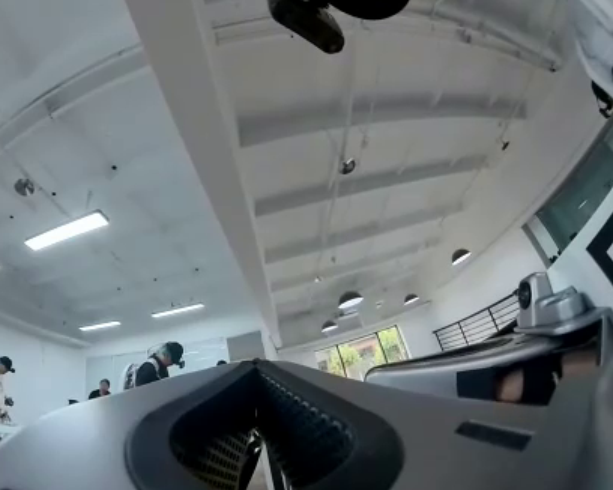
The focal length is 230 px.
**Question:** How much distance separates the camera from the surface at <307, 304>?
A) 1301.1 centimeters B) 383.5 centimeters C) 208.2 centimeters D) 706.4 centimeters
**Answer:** D

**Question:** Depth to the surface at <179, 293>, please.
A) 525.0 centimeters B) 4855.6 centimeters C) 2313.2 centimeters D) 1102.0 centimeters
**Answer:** A

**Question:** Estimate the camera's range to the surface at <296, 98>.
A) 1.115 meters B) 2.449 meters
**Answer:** B

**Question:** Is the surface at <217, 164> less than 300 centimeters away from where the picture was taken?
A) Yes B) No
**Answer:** A

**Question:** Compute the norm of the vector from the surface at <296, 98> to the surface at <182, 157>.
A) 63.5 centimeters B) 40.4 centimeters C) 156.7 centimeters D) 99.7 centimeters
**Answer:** C

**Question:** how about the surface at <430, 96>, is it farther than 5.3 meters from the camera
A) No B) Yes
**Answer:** A

